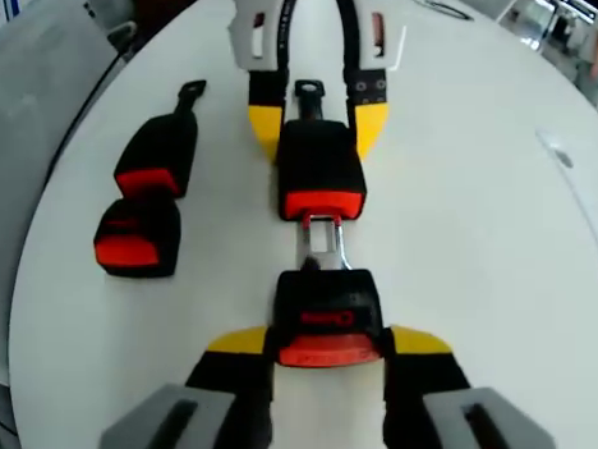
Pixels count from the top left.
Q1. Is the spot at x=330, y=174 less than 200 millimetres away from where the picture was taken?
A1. yes

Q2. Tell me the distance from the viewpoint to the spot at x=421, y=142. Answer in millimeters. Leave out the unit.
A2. 211

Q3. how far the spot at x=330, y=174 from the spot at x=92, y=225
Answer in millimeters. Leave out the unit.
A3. 179

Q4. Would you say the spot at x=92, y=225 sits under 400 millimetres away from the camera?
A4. yes

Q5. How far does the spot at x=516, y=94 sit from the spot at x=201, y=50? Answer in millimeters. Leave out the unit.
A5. 497

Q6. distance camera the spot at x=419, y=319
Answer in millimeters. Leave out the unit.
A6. 138

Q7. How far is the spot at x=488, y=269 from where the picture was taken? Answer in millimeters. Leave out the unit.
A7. 152

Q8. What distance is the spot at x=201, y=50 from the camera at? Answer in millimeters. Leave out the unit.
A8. 302

